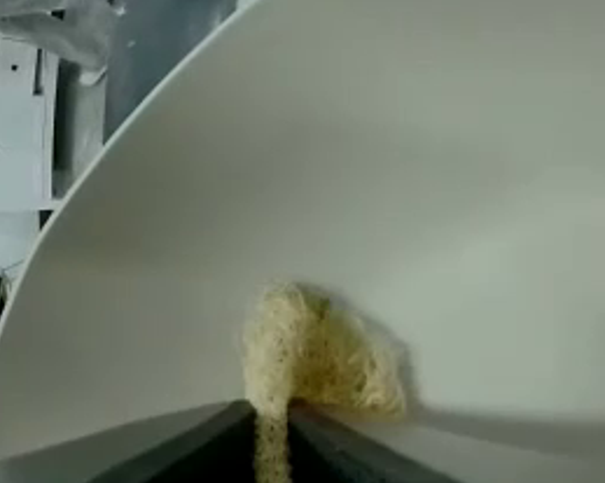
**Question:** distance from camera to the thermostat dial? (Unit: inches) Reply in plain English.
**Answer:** This photo doesn't show any thermostat dial.

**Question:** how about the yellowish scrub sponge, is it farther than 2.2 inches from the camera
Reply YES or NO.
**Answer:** YES

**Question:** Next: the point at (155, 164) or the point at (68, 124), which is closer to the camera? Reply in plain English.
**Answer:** The point at (155, 164) is the nearer one.

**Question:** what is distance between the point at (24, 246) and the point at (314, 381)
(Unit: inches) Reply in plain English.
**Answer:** I'd say 105.2 inches.

